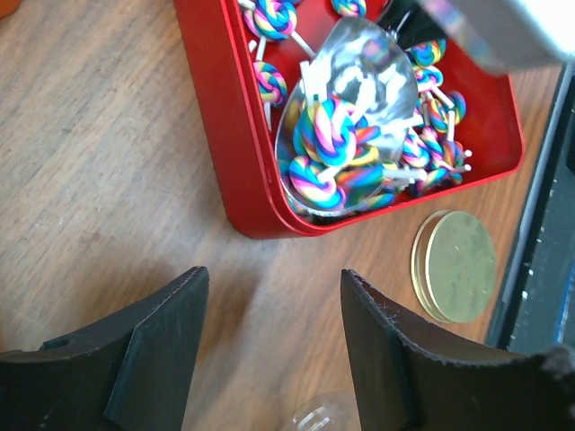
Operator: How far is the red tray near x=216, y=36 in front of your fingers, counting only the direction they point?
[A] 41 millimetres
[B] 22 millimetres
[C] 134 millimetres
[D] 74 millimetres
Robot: D
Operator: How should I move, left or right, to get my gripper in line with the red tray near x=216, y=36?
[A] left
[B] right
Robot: A
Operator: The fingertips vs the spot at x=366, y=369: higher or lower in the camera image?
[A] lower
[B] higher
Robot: B
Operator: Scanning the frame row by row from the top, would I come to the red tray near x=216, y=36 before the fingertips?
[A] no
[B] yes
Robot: B
